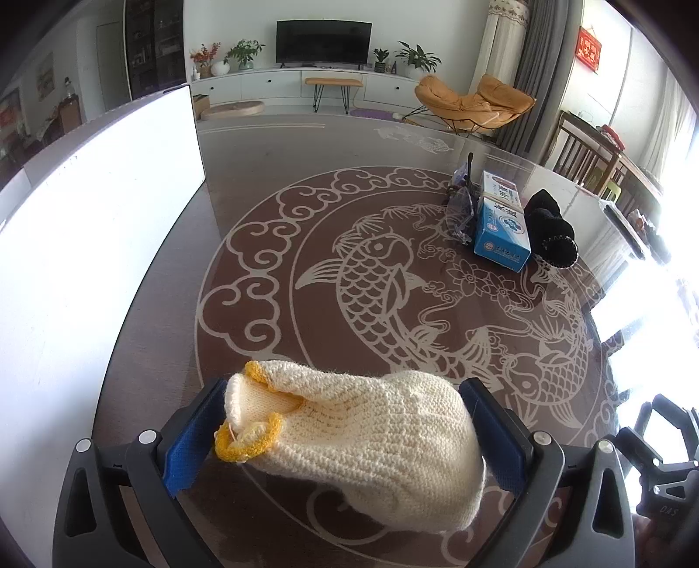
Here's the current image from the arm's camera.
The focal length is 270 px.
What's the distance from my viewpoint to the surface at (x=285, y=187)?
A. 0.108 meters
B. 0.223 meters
B. 0.223 meters
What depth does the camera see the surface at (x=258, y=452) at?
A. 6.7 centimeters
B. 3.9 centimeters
A. 6.7 centimeters
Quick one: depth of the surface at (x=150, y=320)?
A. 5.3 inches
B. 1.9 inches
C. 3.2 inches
A. 5.3 inches
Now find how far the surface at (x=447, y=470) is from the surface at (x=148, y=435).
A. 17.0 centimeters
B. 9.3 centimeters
B. 9.3 centimeters
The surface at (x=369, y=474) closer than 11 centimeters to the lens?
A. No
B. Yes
B. Yes
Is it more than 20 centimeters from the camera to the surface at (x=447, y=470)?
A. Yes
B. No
B. No
